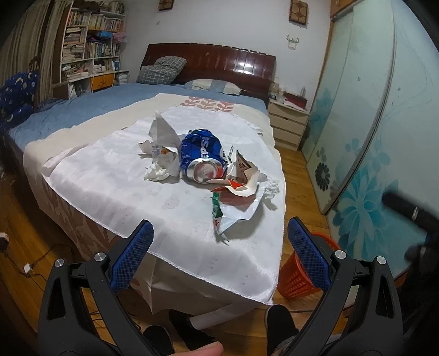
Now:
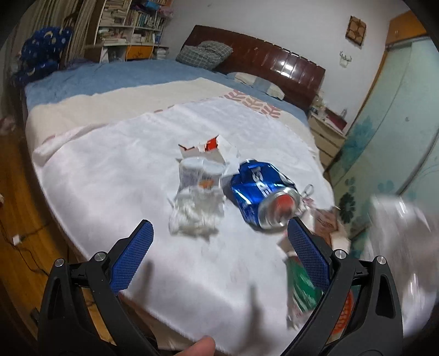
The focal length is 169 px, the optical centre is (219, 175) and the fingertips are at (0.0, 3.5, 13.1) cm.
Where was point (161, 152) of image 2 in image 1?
[127, 153]
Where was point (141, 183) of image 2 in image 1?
[114, 169]
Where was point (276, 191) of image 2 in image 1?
[196, 158]
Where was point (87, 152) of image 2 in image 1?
[78, 162]
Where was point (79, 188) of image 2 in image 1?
[77, 179]
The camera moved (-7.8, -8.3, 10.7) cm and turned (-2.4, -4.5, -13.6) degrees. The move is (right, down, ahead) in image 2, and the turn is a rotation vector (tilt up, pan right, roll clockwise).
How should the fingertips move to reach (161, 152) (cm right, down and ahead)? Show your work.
Same point in image 1: (127, 153)
Lens distortion: too large to triangulate
Depth ≈ 29.8 cm
Right of the camera ≈ -10.8 cm
Down from the camera ≈ -4.3 cm
Offset = (right, down, depth) − fingertips = (-10.8, -4.3, 29.8) − (0.0, 3.5, 13.1) = (-10.8, -7.8, 16.7) cm
Is that point where the fingertips would close? no
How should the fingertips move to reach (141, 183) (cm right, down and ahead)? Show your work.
Same point in image 1: (114, 169)
Lens distortion: too large to triangulate
Depth ≈ 21.1 cm
Right of the camera ≈ -10.5 cm
Down from the camera ≈ 1.0 cm
Offset = (right, down, depth) − fingertips = (-10.5, 1.0, 21.1) − (0.0, 3.5, 13.1) = (-10.5, -2.5, 8.0) cm
Is that point where the fingertips would close? no
